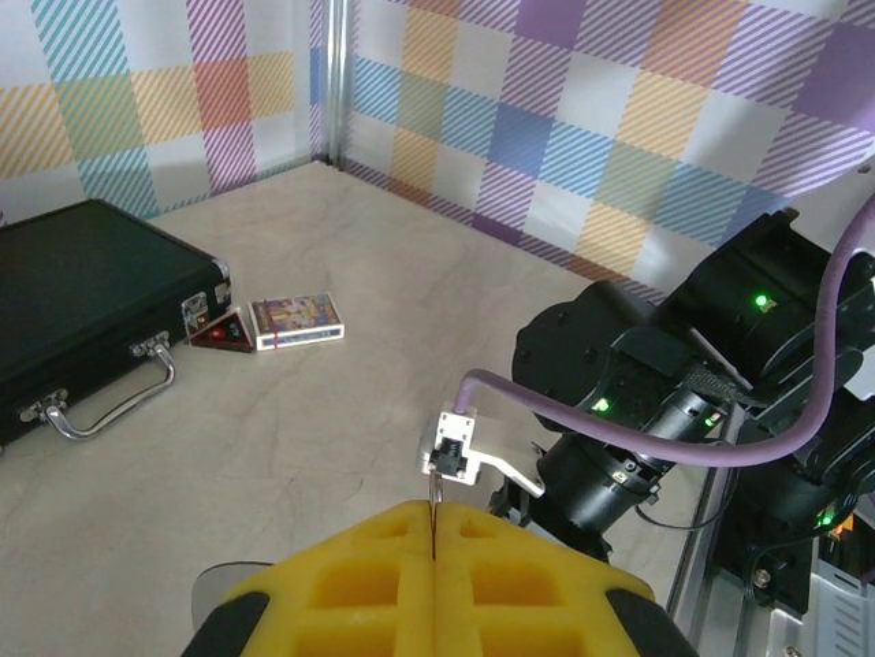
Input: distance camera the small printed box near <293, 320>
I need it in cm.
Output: 54.8cm
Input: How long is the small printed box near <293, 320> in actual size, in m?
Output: 0.084m
